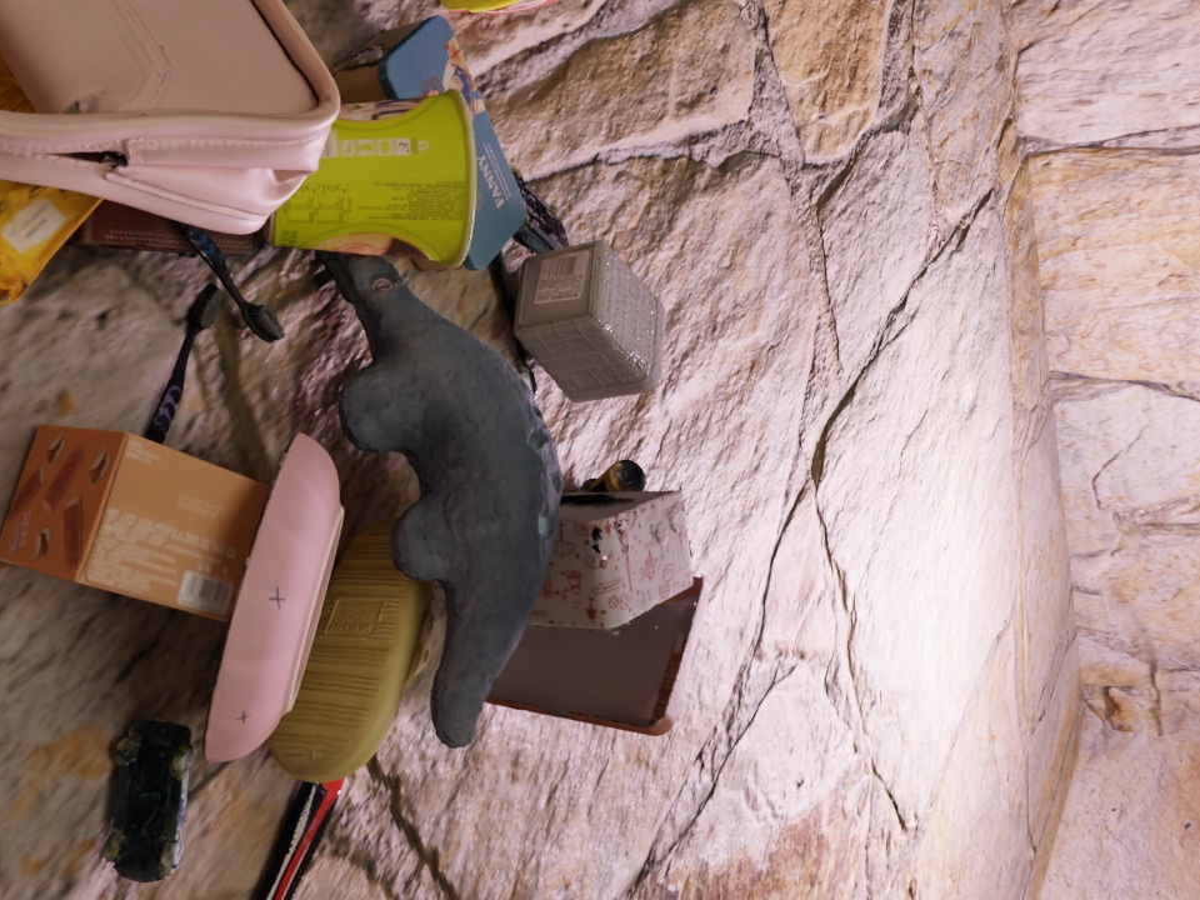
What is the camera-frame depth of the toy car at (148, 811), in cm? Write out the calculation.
Edges: (156, 719), (138, 882)
Physical span across the line of sight: about 9.4 cm
Span in the image = sqrt((156 - 138)^2 + (882 - 719)^2) = 164 px
Focal length: about 1150 px
Depth = focal length * physical span / span in the image = 1150 * 9.4 / 164 = 65.9 cm
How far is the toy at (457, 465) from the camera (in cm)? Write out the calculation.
Edges: (322, 254), (470, 744)
Physical span across the line of sight: about 33.6 cm
Span in the image = sqrt((470 - 322)^2 + (744 - 254)^2) = 512 px
Depth = focal length * physical span / span in the image = 1150 * 33.6 / 512 = 75.5 cm
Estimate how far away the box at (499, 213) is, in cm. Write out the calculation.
Edges: (384, 30), (481, 267)
Physical span across the line of sight: about 18.5 cm
Span in the image = sqrt((481 - 384)^2 + (267 - 30)^2) = 256 px
Depth = focal length * physical span / span in the image = 1150 * 18.5 / 256 = 83.1 cm
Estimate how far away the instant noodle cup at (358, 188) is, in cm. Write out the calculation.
Edges: (273, 215), (474, 215)
Physical span across the line of sight: about 12.6 cm
Span in the image = 474 - 273 = 201 px
Depth = focal length * physical span / span in the image = 1150 * 12.6 / 201 = 72.1 cm
